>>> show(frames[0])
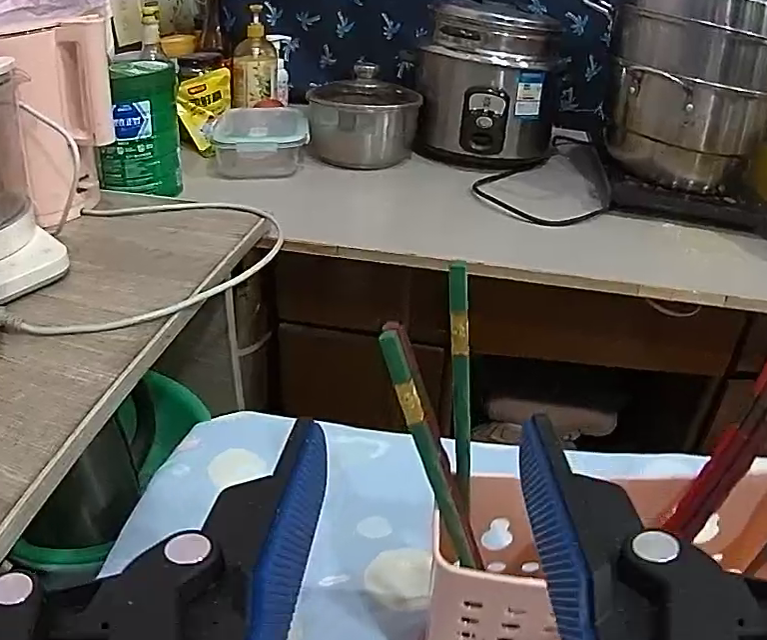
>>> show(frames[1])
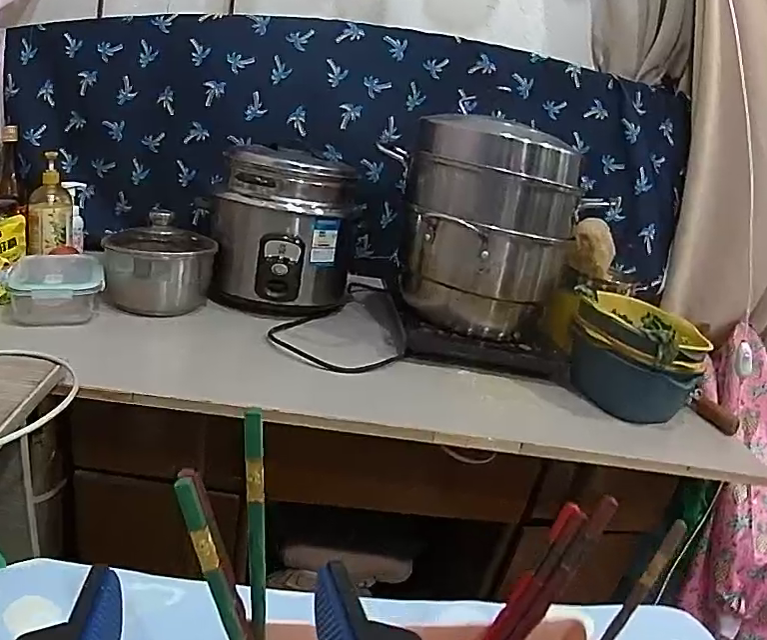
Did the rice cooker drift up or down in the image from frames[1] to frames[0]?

Up.

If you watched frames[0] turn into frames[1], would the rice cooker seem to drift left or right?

Left.

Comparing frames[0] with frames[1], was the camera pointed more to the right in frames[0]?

No.

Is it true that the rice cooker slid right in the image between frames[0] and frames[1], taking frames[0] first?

No.

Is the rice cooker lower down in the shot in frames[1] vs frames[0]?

Yes.

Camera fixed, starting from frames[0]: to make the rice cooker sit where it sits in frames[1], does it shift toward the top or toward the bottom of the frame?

Toward the bottom.

